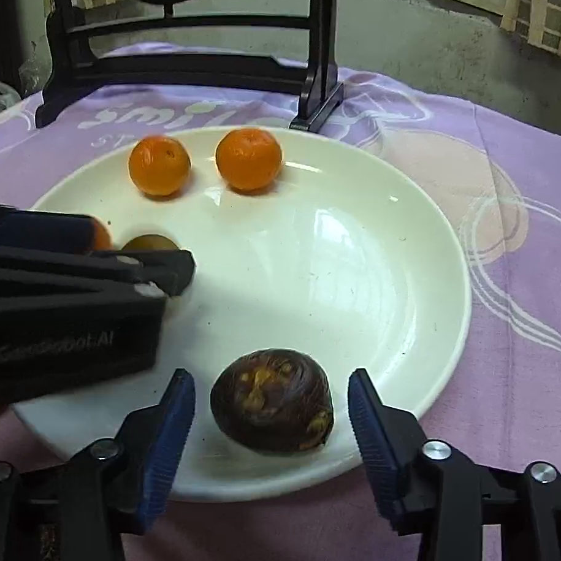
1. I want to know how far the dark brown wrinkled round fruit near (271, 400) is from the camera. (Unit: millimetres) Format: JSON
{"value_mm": 129}
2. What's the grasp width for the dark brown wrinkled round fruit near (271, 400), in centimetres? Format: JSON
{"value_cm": 4.5}
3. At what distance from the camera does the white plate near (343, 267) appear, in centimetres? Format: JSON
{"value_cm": 21.3}
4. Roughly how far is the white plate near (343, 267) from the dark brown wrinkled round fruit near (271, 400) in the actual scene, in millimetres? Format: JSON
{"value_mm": 106}
